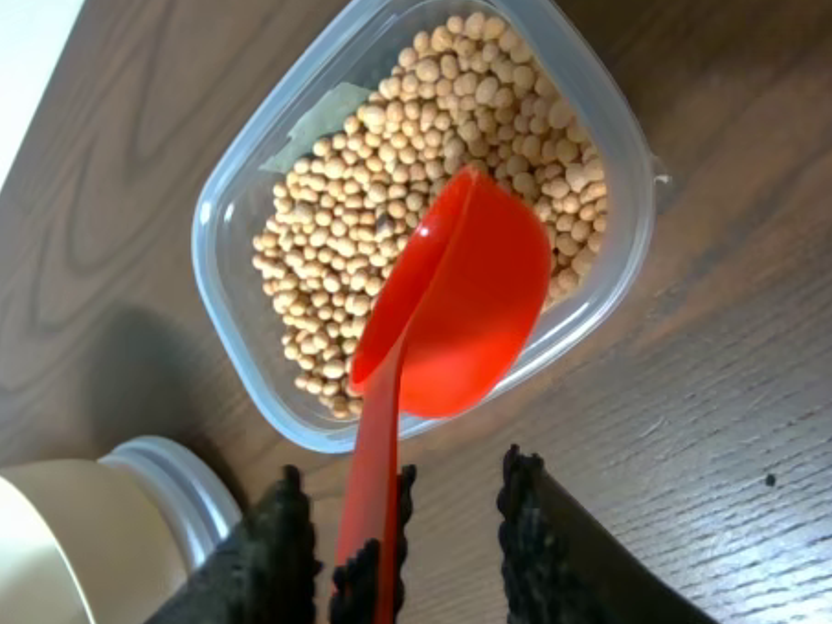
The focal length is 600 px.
The axial distance from the jaws to the bowl near <399, 8> is 12.4 centimeters.
The axial distance from the jaws to the scoop near <460, 301> is 5.1 centimeters.
The left/right gap between the gripper fingers and the bowl near <399, 8> measures 0.3 centimeters to the right.
For a straight-on approach to the scoop near <460, 301>, shift the end effector 1.6 centimeters to the right and 1.6 centimeters up.
